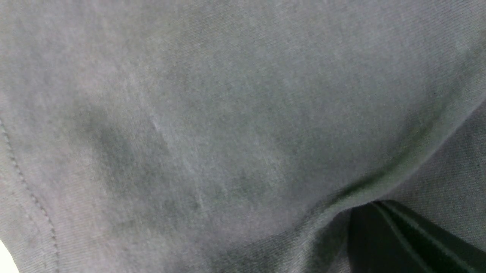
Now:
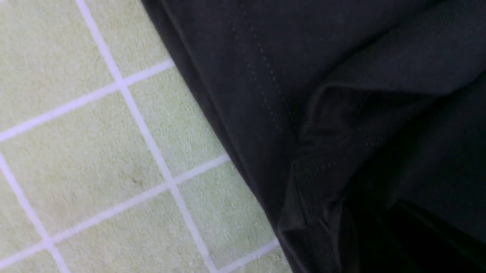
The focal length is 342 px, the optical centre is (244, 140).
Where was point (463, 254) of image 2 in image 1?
on the gripper
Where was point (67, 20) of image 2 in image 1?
out of view
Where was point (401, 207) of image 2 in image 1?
on the gripper
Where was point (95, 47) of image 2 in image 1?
out of view
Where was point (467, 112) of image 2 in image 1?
out of view
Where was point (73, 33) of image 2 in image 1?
out of view
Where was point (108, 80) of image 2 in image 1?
out of view
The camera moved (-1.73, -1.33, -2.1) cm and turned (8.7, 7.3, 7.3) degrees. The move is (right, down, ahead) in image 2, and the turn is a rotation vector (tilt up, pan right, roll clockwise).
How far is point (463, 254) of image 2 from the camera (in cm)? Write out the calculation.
Match in image 1: it moves with the camera, so can't triangulate
Estimated depth ≈ 8.5 cm
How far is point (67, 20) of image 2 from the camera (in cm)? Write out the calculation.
Match in image 1: out of view, so can't triangulate
Estimated depth ≈ 11.5 cm
